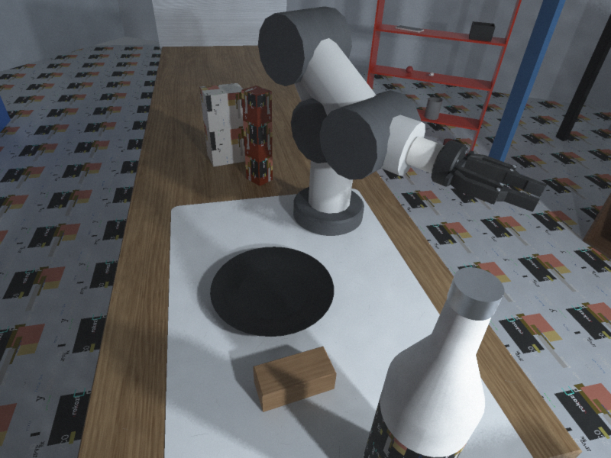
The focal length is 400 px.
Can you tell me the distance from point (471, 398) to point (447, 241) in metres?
1.629

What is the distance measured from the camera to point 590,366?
132.6 centimetres

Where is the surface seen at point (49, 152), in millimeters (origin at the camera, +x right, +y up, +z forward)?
(-1501, 450, 2344)

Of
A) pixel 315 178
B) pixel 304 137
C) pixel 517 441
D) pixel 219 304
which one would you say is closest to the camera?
pixel 517 441

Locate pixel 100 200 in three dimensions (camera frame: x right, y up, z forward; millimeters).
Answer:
(-1012, 141, 1974)

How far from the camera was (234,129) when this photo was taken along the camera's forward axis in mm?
928

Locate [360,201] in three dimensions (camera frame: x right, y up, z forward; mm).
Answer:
(111, 56, 803)

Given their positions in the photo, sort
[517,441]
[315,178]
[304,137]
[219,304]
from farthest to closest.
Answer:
[315,178] → [304,137] → [219,304] → [517,441]

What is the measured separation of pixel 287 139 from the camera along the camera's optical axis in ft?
3.611

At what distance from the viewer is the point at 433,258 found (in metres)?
0.728

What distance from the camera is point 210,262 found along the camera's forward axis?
0.693 metres

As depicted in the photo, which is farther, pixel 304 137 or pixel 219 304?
pixel 304 137

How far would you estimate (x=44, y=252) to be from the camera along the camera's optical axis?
5.444 ft

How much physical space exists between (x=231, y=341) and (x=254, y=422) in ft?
0.403

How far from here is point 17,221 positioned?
1.813 meters

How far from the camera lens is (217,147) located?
36.91 inches

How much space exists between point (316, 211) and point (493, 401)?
422mm

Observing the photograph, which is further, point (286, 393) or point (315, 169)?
point (315, 169)

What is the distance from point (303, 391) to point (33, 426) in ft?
3.349

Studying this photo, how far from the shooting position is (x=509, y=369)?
55.0 centimetres

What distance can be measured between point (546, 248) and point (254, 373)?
175.6 centimetres

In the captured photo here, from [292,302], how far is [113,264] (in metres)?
1.250
